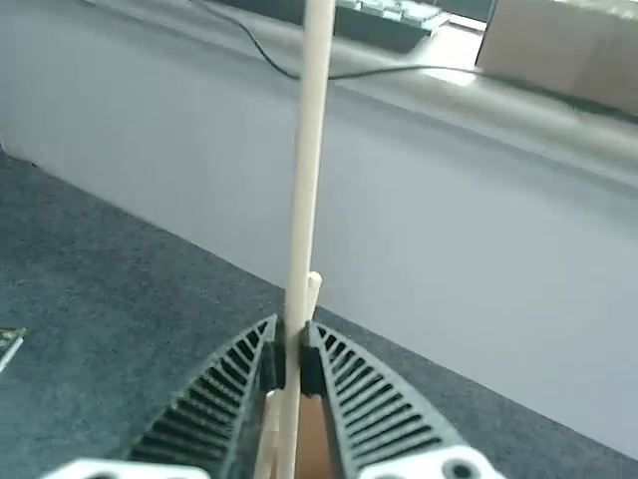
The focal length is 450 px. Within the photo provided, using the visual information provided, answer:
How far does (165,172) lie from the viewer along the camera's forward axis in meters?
0.53

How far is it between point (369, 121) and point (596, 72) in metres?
0.17

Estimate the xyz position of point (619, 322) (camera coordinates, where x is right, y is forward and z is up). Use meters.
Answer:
(0.230, 0.358, -0.066)

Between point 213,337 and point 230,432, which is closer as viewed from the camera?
point 230,432

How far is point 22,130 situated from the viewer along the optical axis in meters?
0.63

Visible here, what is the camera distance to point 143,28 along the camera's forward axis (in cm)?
44.4

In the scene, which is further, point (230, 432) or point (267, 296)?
point (267, 296)

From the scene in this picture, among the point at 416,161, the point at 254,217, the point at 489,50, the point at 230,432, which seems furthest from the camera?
the point at 254,217

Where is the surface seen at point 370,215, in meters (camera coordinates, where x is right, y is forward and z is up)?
(0.038, 0.422, 0.024)

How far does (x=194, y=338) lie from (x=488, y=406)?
0.949 ft

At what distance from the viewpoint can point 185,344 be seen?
42.8 centimetres

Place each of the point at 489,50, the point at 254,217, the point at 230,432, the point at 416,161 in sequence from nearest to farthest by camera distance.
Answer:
the point at 230,432, the point at 489,50, the point at 416,161, the point at 254,217

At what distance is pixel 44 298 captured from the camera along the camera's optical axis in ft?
1.45

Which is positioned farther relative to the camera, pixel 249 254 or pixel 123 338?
pixel 249 254

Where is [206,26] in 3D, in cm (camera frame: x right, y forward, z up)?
(-10.4, 38.1, 18.0)

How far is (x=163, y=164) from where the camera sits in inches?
20.69

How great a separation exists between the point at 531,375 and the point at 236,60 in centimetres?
39.8

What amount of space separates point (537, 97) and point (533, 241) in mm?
121

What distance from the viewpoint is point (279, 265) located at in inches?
20.25

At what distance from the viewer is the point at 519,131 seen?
299 mm

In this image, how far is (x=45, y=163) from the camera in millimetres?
642

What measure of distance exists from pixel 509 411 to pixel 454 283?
5.34 inches

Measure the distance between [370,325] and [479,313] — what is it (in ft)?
0.40
